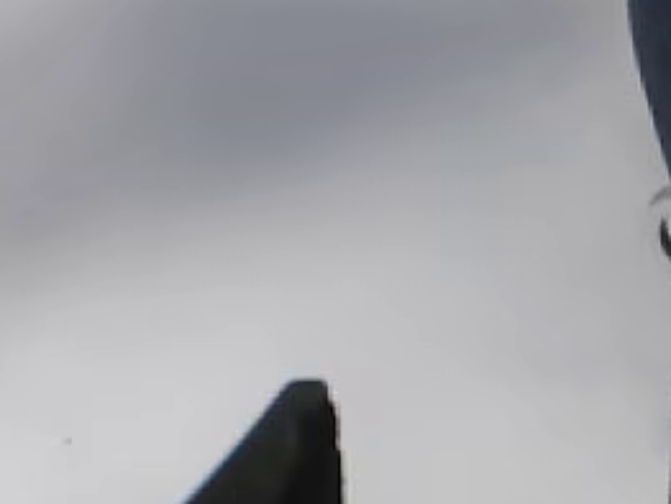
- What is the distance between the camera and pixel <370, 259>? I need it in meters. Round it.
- It's roughly 0.23m from the lens.
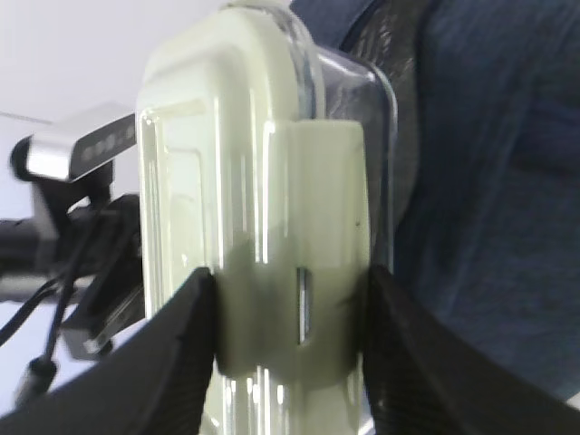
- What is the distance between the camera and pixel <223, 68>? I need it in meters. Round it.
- It's roughly 0.10m from the lens.
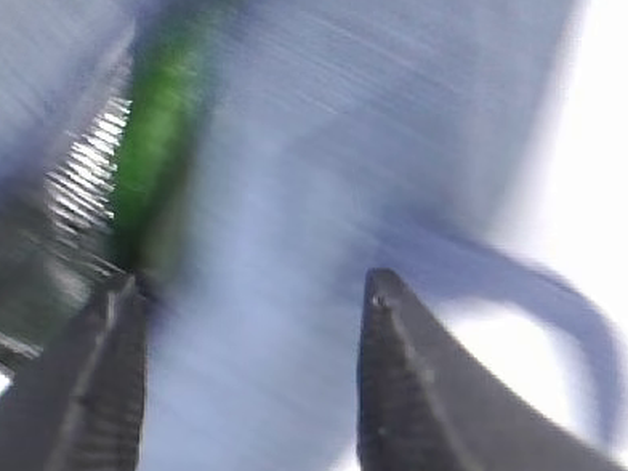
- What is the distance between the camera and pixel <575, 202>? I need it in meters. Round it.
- It's roughly 0.26m from the lens.
